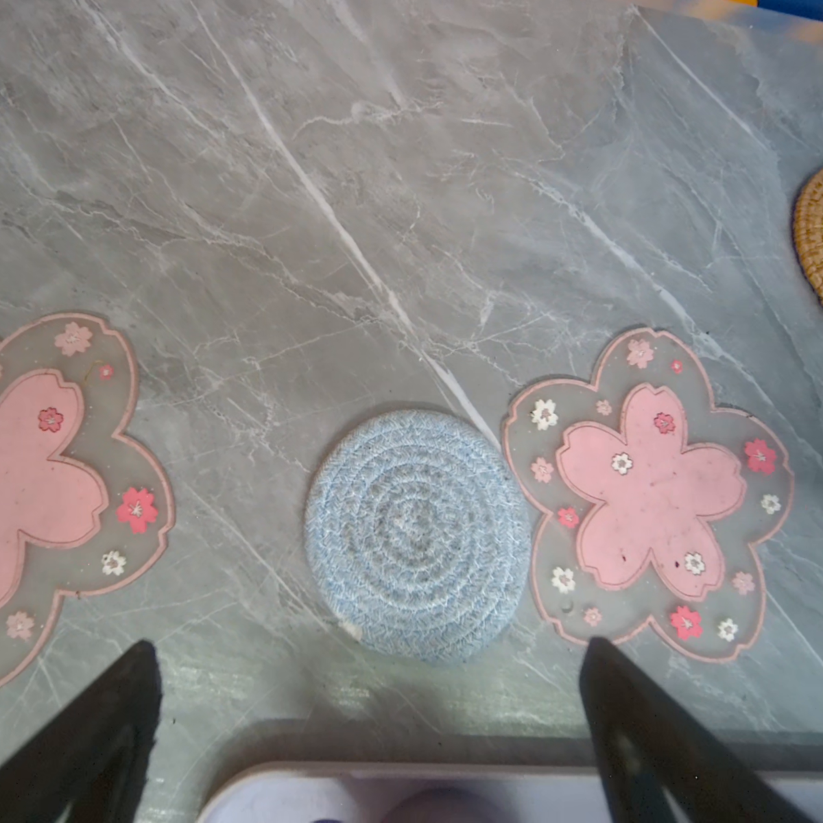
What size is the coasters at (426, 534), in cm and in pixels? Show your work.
Real size ≈ 10.8 cm
Edges: (304, 515), (528, 551)
Apparent size = √((528 − 304)² + (551 − 515)²) = 227 px
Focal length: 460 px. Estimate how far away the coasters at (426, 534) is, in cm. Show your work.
Distance = focal length × real size ÷ apparent size = 460 × 10.8 ÷ 227 = 21.9 cm
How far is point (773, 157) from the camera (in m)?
0.28
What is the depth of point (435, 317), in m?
0.24
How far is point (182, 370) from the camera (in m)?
0.22
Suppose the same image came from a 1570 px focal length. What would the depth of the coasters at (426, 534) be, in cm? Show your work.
Distance = focal length × real size ÷ apparent size = 1570 × 10.8 ÷ 227 = 74.7 cm
